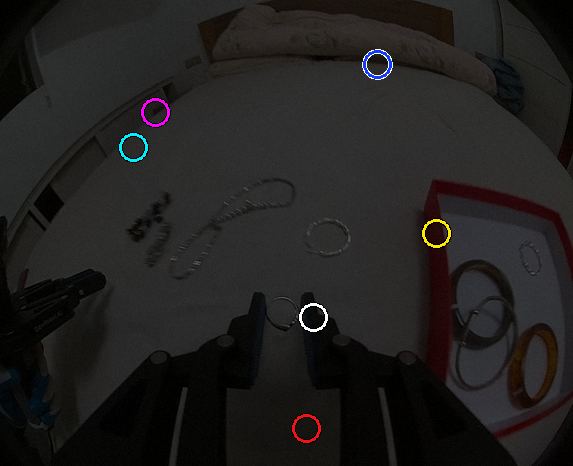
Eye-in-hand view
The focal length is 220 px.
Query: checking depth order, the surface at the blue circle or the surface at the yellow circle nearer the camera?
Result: The surface at the yellow circle is in front.
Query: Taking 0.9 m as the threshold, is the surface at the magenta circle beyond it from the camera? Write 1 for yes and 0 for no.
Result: 1
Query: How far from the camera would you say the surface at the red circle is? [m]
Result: 0.10 m, roughly.
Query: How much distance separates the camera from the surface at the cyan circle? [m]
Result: It's roughly 0.52 m from the lens.
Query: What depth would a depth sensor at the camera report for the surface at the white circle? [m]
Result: I'd say 0.10 m.
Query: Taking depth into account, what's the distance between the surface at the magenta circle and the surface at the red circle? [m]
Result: It comes to 2.02 m.
